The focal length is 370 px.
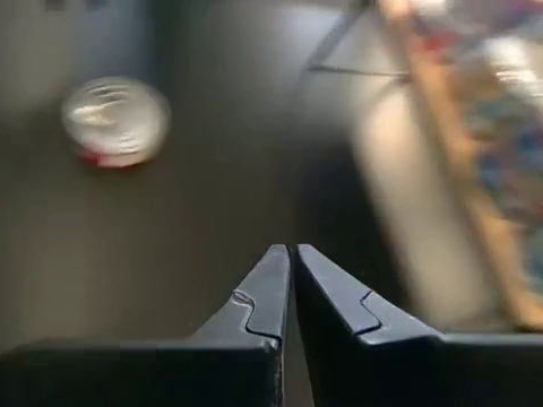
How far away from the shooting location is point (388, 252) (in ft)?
1.593

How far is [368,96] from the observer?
59.2 centimetres

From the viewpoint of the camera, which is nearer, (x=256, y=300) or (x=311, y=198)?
(x=256, y=300)

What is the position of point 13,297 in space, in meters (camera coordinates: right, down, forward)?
(-0.212, 0.077, 0.293)

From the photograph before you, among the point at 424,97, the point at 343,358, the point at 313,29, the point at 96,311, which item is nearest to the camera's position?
the point at 343,358

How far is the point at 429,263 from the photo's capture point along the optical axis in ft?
1.677

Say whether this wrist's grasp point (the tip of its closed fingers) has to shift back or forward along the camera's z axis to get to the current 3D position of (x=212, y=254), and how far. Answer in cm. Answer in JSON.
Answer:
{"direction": "forward", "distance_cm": 27.1}

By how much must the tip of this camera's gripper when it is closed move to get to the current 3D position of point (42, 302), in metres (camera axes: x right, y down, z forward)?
(-0.200, 0.064, 0.191)

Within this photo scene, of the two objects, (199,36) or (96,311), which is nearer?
(96,311)

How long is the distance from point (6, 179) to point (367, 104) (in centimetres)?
48.8

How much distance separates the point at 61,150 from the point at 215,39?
25.8 cm

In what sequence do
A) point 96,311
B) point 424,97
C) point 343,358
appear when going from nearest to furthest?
point 343,358, point 96,311, point 424,97

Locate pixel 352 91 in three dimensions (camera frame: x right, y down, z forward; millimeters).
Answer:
(127, -177, 580)

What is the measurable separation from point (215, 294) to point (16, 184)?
20.9 cm

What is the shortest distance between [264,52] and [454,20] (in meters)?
0.246

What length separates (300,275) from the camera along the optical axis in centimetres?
9.0

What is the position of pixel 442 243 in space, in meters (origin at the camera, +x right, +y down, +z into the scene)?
(0.250, 0.059, 0.539)

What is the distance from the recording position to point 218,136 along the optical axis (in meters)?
0.438

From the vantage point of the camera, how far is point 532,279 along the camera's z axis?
0.313 meters

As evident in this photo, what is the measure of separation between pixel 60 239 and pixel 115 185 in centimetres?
7.2

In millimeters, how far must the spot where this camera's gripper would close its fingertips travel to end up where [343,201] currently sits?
385

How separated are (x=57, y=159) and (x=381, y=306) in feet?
1.199

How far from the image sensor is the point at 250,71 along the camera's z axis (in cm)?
50.1

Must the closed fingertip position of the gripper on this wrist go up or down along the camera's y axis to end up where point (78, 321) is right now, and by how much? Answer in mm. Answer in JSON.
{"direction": "down", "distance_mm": 82}

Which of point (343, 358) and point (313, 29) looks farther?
point (313, 29)

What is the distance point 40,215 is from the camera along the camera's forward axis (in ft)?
1.062

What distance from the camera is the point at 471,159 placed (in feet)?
1.158
